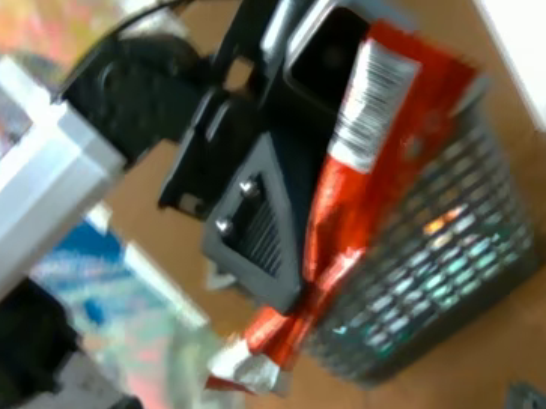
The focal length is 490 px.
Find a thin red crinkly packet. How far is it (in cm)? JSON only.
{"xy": [412, 80], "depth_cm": 12.7}
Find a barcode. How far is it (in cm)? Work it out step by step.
Position in the image: (382, 74)
Opposite edges: (341, 161), (392, 52)
Apparent size = sqrt((392 - 341)^2 + (161 - 52)^2) = 120 px
Physical size: about 3.2 cm
Distance = focal length * physical size / apparent size = 490 * 3.2 / 120 = 13.1 cm
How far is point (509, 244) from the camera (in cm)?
65.6
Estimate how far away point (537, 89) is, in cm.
94.7
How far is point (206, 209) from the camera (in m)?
0.229
